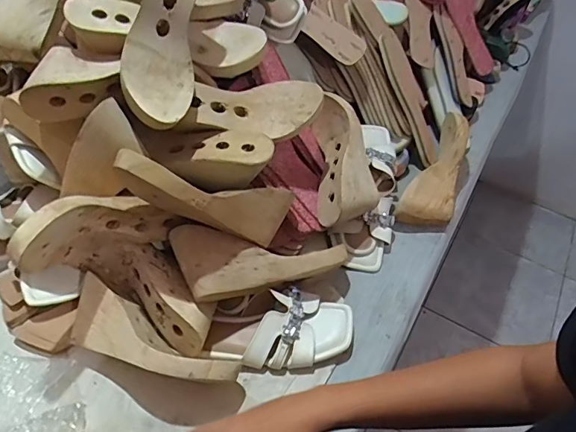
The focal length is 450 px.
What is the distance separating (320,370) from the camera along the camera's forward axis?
0.551m

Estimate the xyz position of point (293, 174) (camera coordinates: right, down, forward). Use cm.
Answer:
(0.9, -6.1, 66.4)

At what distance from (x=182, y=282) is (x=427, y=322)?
42.90 inches

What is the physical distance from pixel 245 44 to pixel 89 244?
1.026 ft

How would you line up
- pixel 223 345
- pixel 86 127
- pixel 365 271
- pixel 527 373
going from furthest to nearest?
pixel 365 271 > pixel 223 345 > pixel 86 127 > pixel 527 373

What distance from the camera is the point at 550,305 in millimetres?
1468

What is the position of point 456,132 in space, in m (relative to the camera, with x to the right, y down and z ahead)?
(0.283, -0.141, 0.742)

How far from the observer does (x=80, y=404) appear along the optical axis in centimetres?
51.5

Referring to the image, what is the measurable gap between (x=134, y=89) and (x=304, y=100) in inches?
8.33

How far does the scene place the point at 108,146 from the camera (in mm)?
516

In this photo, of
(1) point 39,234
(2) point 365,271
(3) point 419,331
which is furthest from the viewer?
(3) point 419,331

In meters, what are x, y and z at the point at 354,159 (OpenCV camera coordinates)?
(0.093, -0.079, 0.629)

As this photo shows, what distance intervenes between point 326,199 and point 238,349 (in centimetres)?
23.2

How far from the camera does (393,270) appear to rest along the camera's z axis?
65.7 centimetres

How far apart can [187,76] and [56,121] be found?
163 mm

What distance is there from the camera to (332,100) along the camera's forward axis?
2.194 ft

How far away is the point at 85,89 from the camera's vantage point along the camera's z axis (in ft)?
1.757

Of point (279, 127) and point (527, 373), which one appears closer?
point (527, 373)

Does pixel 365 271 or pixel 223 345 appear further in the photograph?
pixel 365 271

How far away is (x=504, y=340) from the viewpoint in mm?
1409

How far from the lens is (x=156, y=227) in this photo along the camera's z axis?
0.555 meters

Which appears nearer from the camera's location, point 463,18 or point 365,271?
point 365,271

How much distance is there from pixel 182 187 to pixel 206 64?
20.0 centimetres
